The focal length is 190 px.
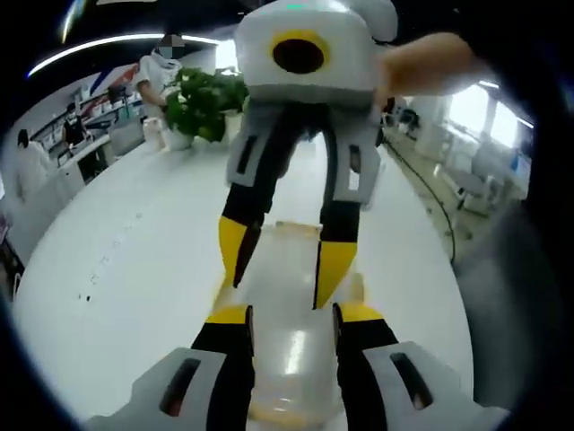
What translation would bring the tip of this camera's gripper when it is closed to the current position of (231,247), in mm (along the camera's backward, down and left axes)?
(6, -30, 37)

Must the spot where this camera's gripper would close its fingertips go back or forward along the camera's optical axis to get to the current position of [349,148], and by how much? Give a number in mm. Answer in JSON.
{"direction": "back", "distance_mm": 20}

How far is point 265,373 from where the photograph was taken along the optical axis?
5.47 inches

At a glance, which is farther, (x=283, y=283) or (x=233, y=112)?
(x=233, y=112)

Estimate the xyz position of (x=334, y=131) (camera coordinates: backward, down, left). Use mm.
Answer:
(-105, -51, -26)

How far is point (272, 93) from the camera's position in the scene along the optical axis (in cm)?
9.9

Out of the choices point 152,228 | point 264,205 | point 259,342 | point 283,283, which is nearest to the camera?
point 264,205

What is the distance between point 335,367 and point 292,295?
0.328 feet

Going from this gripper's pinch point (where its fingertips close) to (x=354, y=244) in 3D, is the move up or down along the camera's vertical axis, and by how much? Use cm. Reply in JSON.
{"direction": "up", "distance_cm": 3.4}

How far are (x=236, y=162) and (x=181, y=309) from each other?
190 mm

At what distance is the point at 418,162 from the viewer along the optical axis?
2.649m

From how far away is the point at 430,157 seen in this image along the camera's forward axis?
272.4 cm

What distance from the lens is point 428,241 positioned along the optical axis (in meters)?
0.279

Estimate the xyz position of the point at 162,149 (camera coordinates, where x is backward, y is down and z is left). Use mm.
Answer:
(-602, -265, 522)

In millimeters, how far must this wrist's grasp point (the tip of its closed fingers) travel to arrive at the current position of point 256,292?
106

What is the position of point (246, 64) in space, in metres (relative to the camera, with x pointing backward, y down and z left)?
(-0.073, -0.078, 0.024)

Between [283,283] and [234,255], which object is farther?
[283,283]

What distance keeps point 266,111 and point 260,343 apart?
0.209m

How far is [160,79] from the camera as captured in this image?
798mm

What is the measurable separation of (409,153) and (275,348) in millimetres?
3666

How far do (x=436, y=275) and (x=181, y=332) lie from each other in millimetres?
359

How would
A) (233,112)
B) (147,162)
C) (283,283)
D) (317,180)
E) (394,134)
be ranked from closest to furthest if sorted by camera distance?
(283,283)
(317,180)
(233,112)
(147,162)
(394,134)

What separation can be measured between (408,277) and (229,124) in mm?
554

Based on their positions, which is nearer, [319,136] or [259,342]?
[259,342]

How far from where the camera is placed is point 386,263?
0.246 meters

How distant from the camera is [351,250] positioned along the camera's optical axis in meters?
0.104

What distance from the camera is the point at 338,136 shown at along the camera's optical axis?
10.5cm
